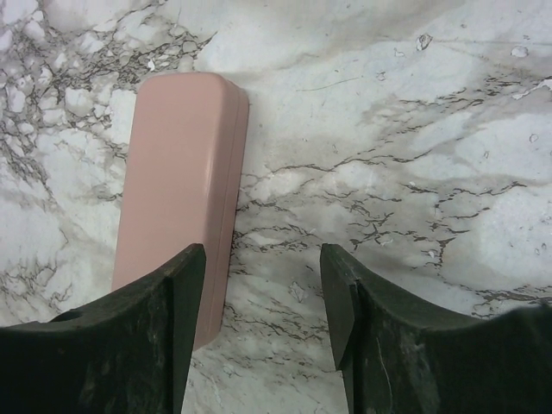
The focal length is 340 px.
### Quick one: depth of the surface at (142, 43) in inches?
About 9.9 inches.

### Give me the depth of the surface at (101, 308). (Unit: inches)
About 3.1 inches.

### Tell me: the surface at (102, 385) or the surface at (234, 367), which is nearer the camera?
The surface at (102, 385).

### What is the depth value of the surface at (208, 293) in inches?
About 7.5 inches.

